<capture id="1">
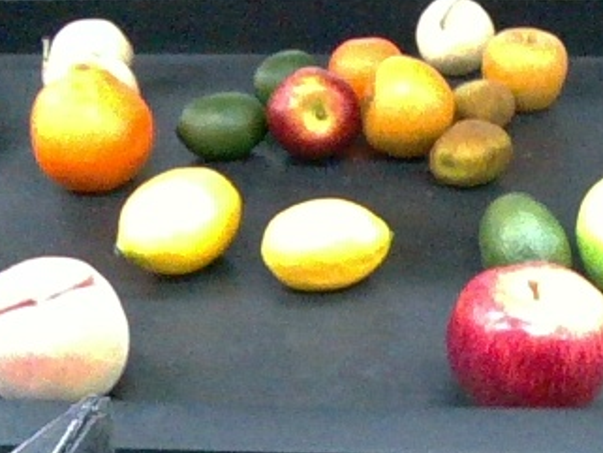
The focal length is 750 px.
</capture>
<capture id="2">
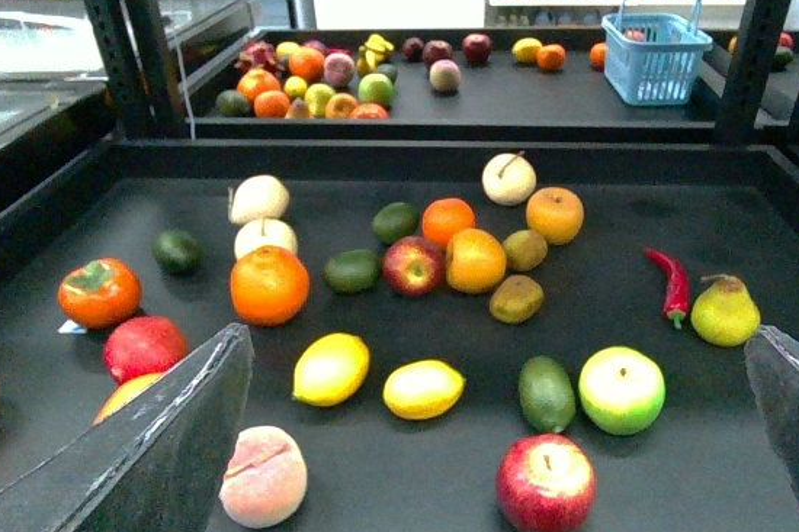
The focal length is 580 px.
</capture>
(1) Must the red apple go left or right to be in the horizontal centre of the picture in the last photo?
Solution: left
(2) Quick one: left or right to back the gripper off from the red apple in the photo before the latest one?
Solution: left
